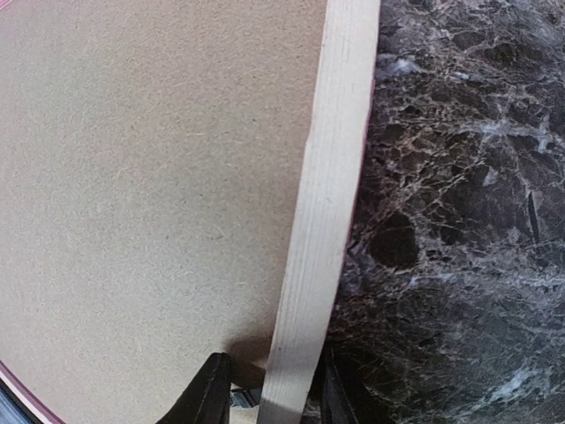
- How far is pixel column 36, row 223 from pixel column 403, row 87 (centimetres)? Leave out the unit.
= 17.8
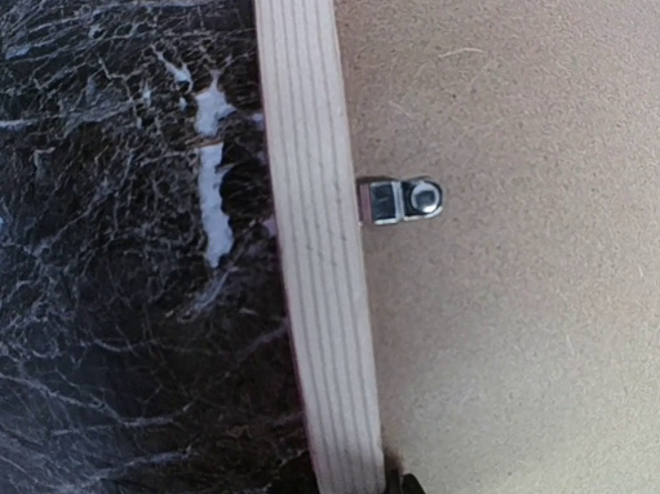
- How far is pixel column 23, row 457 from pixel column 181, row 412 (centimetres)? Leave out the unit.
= 5.0
